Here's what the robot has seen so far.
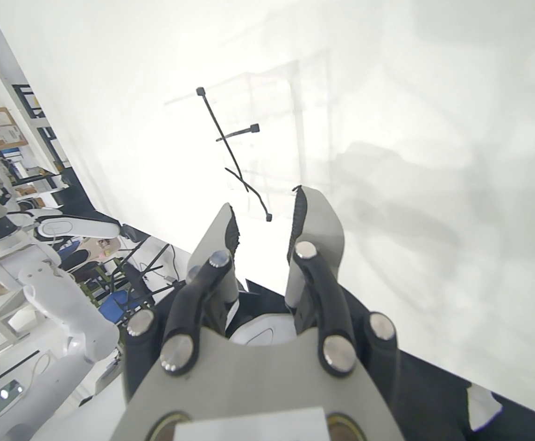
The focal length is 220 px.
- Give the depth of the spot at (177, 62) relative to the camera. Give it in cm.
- About 18.9 cm
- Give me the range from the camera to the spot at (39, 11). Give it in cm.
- About 30.3 cm
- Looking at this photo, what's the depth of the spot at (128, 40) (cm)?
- About 21.6 cm
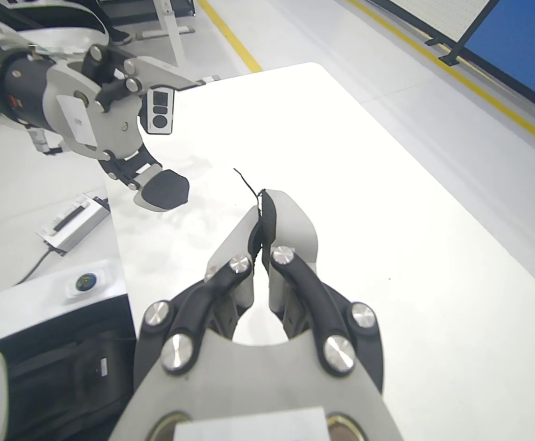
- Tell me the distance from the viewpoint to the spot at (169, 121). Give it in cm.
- About 26.9 cm
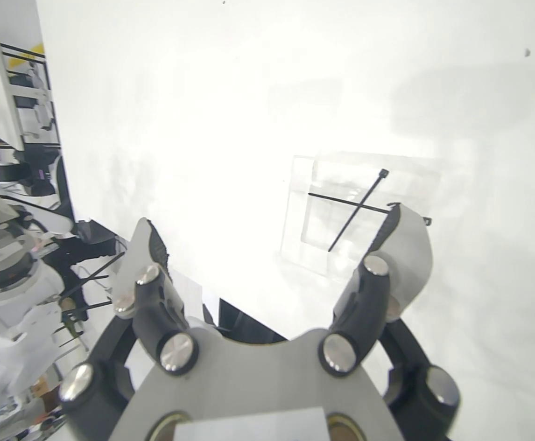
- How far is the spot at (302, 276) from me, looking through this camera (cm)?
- About 23.3 cm
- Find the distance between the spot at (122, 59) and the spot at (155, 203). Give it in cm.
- About 22.8 cm
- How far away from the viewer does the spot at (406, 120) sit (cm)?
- About 15.1 cm
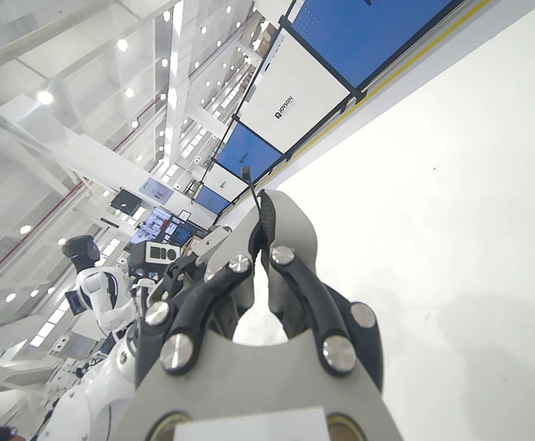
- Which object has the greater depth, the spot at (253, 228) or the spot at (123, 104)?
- The spot at (123, 104)
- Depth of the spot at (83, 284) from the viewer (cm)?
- About 134.6 cm
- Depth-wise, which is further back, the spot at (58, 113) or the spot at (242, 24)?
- The spot at (242, 24)
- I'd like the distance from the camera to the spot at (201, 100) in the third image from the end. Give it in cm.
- About 45.7 cm
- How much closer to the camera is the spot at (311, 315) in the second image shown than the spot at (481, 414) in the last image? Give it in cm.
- 7.2 cm
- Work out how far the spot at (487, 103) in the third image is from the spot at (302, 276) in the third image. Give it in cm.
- About 19.7 cm
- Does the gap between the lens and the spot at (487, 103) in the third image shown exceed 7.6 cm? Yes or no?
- Yes
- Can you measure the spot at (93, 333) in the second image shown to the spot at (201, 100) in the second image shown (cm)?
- About 70.3 cm
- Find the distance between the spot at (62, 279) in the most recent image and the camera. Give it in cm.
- About 543.3 cm
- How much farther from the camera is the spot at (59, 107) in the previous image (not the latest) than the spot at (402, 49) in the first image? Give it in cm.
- 36.6 cm
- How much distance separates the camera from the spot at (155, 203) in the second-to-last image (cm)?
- About 35.3 cm
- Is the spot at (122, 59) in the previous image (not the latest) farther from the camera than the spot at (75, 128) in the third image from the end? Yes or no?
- Yes
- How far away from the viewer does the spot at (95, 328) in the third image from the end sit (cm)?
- About 61.0 cm
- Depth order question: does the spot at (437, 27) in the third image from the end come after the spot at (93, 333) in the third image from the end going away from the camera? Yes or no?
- Yes
